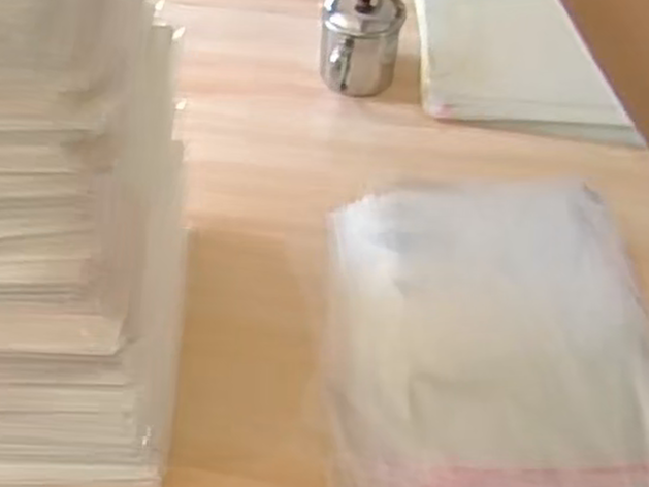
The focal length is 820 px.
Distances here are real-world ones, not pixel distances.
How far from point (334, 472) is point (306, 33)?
1.893 feet

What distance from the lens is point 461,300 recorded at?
0.76m

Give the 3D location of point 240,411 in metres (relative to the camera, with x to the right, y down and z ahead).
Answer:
(-0.069, 0.137, 0.677)

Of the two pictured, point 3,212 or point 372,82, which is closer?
point 3,212

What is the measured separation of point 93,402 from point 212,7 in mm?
699

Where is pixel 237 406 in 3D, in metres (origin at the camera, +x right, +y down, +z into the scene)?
(-0.072, 0.133, 0.680)

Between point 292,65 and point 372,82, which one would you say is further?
point 292,65

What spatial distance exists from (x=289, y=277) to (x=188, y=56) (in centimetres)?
42.6

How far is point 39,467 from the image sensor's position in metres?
0.59

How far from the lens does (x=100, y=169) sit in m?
0.35

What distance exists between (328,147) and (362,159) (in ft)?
0.13

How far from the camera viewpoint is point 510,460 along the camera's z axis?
0.68 metres

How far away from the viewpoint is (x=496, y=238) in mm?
791

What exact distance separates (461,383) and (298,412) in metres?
0.14

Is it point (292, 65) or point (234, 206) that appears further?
point (292, 65)

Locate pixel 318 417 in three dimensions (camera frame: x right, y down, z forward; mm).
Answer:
(-6, 141, 678)

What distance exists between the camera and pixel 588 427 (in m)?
0.69

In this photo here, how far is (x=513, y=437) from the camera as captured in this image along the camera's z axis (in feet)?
2.26

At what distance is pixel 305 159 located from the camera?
2.862 ft

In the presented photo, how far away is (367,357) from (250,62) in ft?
1.56

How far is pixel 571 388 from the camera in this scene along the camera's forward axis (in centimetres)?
70.9

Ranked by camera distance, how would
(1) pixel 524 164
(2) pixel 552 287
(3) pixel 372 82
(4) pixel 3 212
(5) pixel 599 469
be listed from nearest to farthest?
(4) pixel 3 212, (5) pixel 599 469, (2) pixel 552 287, (1) pixel 524 164, (3) pixel 372 82

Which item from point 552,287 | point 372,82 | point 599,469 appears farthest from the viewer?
point 372,82
